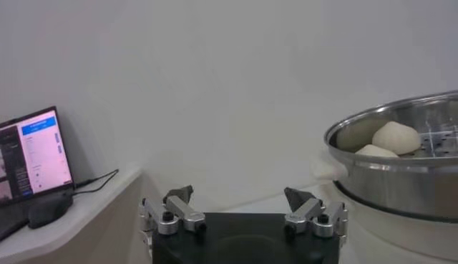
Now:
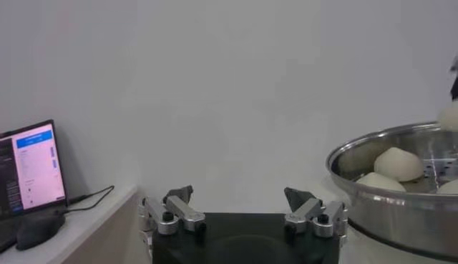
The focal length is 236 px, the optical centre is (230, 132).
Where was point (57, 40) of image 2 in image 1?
[55, 26]
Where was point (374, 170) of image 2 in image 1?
[372, 143]
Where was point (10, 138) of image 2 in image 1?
[15, 126]
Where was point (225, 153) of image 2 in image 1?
[225, 134]
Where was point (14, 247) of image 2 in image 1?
[27, 226]
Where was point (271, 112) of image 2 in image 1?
[271, 92]
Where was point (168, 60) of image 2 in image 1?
[166, 43]
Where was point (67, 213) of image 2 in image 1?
[75, 195]
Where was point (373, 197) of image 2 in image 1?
[370, 166]
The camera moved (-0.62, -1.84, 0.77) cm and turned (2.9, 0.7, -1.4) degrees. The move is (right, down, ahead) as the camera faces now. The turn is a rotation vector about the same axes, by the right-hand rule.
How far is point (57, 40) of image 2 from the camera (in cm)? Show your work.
In image 1: (55, 26)
Lens distortion: small
Without the rotation = (55, 26) rotated by (-2.9, -0.7, 1.4) degrees = (57, 35)
Shift in y = 35 − 40 = -5 px, too small to triangulate
Depth ≈ 64.5 cm
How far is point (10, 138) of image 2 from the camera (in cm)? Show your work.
In image 1: (15, 126)
Lens distortion: small
Without the rotation = (15, 126) rotated by (-2.9, -0.7, 1.4) degrees = (10, 133)
Shift in y = 133 − 138 = -5 px, too small to triangulate
Depth ≈ 67.3 cm
